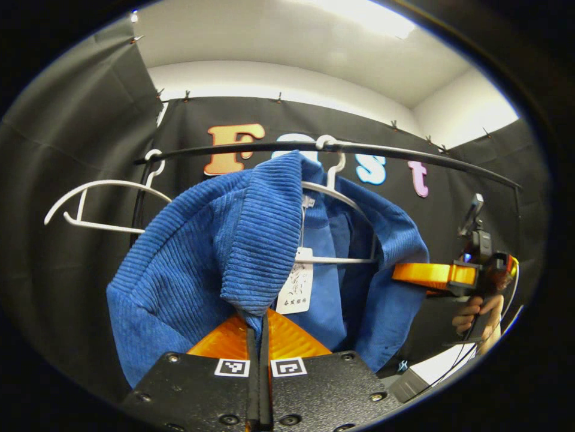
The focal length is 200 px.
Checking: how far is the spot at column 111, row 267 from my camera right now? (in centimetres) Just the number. 49.4
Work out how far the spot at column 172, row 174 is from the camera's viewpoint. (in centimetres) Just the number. 77.6
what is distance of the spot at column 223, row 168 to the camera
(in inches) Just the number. 30.8
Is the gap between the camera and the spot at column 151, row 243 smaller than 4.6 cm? No.
